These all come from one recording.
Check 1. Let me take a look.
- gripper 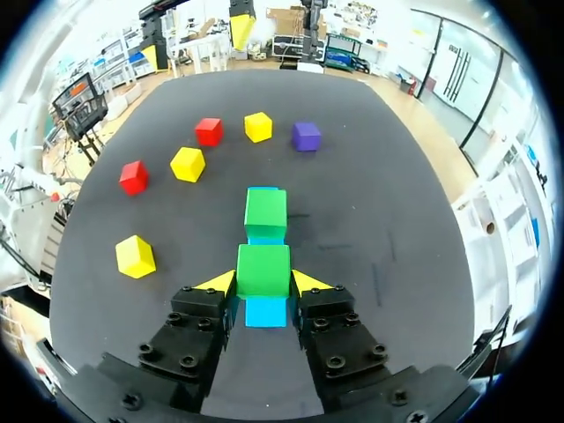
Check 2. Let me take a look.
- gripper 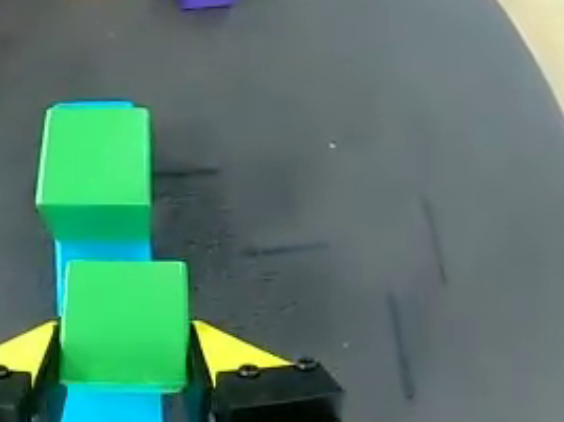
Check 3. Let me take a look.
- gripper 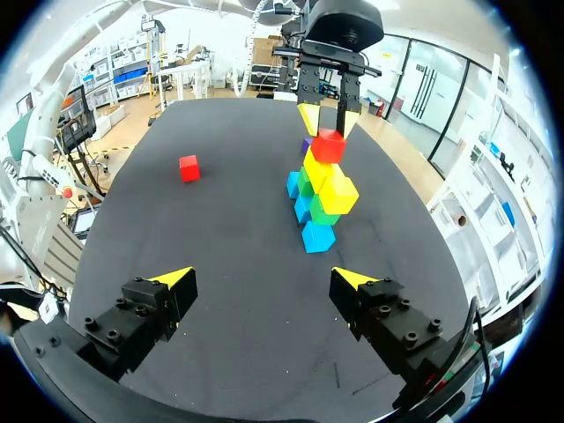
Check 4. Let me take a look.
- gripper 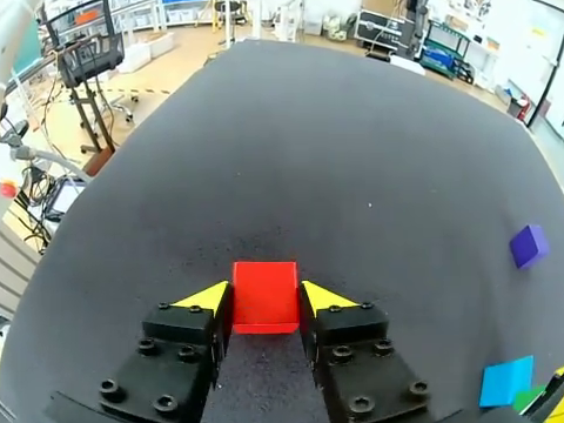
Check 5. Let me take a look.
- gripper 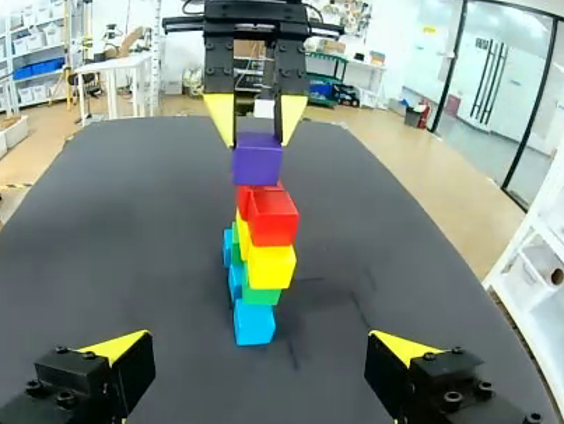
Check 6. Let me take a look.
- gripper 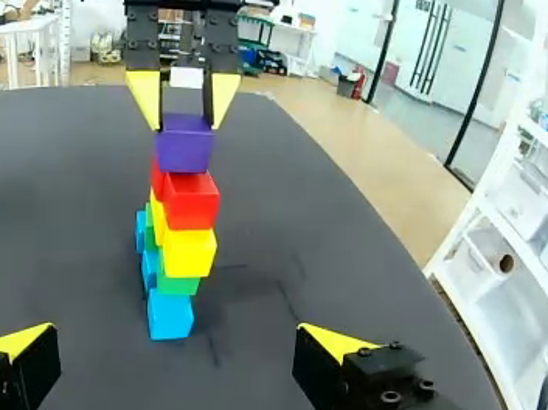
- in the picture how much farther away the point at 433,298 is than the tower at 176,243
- Approx. 172 millimeters.
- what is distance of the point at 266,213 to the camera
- Approx. 403 millimeters.
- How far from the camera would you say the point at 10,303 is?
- Approx. 197 millimeters.
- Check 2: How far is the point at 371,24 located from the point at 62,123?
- Approx. 212 millimeters.
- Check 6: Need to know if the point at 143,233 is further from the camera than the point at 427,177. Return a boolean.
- False
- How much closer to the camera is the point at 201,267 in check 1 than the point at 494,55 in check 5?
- 2657 millimeters.
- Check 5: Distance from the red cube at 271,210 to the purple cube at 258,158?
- Approx. 36 millimeters.
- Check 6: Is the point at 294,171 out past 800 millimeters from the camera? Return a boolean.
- False
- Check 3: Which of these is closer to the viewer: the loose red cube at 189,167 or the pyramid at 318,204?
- The pyramid.
